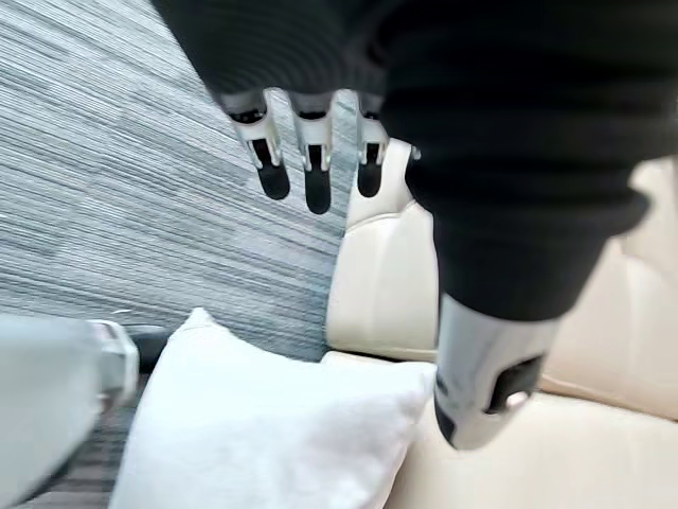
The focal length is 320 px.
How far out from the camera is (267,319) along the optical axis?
574mm

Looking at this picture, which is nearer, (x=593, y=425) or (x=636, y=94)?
(x=636, y=94)

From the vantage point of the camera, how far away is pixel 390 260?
1.420ft

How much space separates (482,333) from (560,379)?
310 mm

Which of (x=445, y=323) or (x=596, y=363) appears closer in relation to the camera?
(x=445, y=323)

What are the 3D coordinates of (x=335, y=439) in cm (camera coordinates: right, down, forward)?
(-0.9, 12.5, 23.0)

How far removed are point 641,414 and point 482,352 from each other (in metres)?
0.496

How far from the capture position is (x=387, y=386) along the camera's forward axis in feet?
0.818

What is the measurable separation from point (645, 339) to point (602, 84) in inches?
20.69

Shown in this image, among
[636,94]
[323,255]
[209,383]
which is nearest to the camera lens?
[636,94]

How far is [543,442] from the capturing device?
0.279m

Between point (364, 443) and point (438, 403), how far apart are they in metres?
0.162

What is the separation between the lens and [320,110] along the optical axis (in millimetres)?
128

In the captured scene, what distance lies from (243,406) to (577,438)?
1.015 feet

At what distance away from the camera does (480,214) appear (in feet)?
0.192

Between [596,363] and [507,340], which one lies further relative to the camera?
[596,363]

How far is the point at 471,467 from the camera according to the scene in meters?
0.272

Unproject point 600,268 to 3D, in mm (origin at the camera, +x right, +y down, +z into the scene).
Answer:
(293, 6, 374)

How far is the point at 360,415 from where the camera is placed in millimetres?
237

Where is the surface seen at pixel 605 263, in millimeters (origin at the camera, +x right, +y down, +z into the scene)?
(308, 0, 384)

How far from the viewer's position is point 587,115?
4.7 centimetres

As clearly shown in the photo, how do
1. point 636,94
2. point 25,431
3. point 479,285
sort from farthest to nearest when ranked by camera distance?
point 25,431, point 479,285, point 636,94

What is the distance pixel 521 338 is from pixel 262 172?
0.462ft
